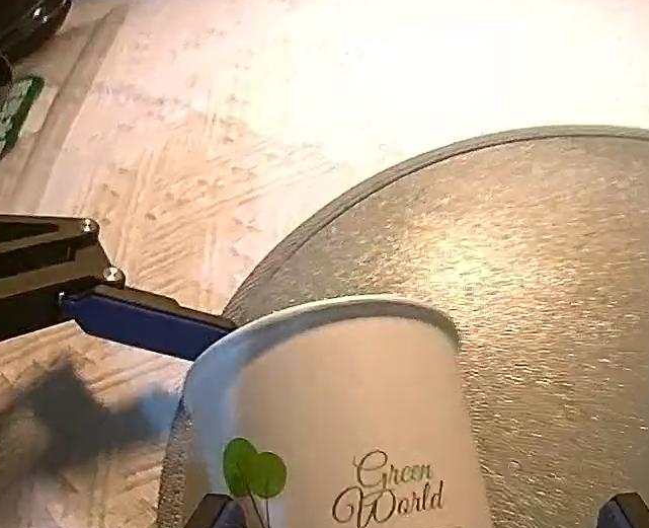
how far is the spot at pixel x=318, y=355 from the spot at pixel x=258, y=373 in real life 1.3 cm
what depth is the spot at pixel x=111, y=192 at 29.3 cm
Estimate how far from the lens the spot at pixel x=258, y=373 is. 12.8 cm
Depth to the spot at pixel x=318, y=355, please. 12.6 cm
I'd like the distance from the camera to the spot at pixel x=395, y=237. 23.8 cm
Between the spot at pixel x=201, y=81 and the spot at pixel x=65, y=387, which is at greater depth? the spot at pixel x=201, y=81
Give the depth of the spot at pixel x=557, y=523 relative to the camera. 15.5 cm
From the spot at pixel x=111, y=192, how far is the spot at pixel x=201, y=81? 8.9 cm
